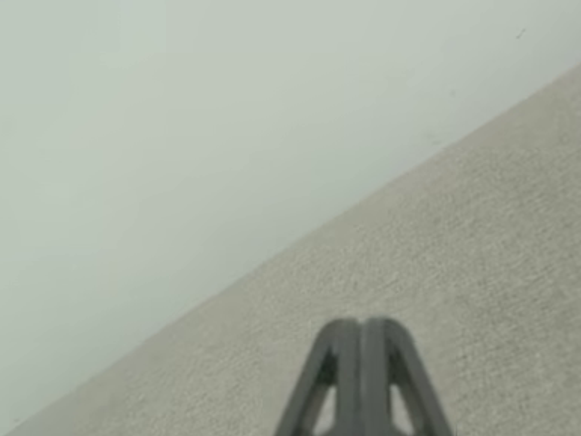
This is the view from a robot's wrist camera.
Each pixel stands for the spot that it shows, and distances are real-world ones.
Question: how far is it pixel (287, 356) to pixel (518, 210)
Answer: 14.1 cm

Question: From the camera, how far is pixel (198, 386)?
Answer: 43.9 cm

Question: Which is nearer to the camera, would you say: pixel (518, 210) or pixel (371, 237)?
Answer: pixel (518, 210)

